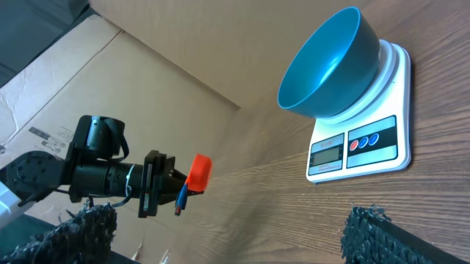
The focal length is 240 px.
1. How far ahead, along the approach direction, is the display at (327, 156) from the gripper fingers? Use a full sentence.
Measured along the approach axis, the fingertips are short of the display at (327, 156) by 229 mm.
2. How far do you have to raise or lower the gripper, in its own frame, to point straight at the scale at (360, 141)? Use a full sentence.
In the gripper frame, the vertical correction needed to align with the scale at (360, 141) is 67 mm down.
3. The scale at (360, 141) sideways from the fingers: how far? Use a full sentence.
The off-center distance of the scale from the gripper centerline is 161 mm right.
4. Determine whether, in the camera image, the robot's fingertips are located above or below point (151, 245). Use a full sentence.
In the camera image, the robot's fingertips are above point (151, 245).
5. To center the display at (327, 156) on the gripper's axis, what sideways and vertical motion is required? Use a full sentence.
To center the display at (327, 156) on the tool axis, the gripper moves 136 mm right and 106 mm down.
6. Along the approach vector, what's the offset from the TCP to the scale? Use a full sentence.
Only counting the approach direction, the scale is forward of the fingertip plane by 198 mm.
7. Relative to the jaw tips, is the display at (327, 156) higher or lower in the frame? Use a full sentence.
The display at (327, 156) is higher in the frame.
